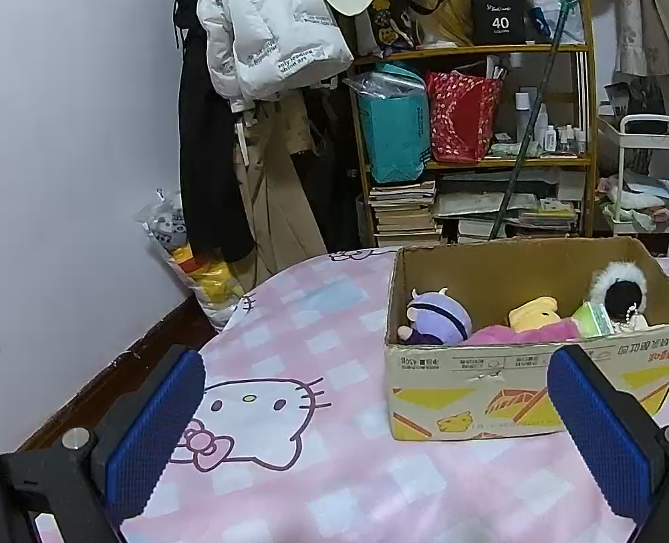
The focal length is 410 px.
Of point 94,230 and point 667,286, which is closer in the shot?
point 667,286

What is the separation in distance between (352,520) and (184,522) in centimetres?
13.7

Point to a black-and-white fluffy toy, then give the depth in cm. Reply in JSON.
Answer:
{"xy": [615, 289], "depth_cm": 30.5}

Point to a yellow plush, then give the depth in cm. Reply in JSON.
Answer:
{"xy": [536, 312], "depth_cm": 35.6}

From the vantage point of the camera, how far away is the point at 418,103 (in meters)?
1.01

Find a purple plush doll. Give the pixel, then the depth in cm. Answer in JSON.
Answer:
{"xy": [440, 316], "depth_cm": 35.4}

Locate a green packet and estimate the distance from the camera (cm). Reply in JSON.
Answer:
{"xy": [595, 320], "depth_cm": 28.7}

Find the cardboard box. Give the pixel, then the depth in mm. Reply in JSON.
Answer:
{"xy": [536, 396], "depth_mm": 268}

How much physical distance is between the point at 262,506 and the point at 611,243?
394mm

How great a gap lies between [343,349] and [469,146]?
826 millimetres

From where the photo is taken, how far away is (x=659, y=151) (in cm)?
93.4

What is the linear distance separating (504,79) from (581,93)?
246mm

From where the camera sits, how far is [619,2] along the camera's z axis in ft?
2.73

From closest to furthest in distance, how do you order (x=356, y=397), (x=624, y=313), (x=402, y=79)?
(x=624, y=313) → (x=356, y=397) → (x=402, y=79)

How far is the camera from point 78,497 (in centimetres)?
5.4

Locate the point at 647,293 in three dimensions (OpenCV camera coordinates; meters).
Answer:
(0.284, 0.028, 0.298)

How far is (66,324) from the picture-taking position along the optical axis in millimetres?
953

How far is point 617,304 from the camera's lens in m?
0.30

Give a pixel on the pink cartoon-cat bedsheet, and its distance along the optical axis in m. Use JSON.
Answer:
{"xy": [315, 515], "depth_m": 0.274}

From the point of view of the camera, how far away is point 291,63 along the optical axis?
773 millimetres

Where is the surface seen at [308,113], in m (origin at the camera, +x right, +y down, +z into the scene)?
(-0.087, -0.481, 1.201)

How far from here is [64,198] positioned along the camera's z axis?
0.91m
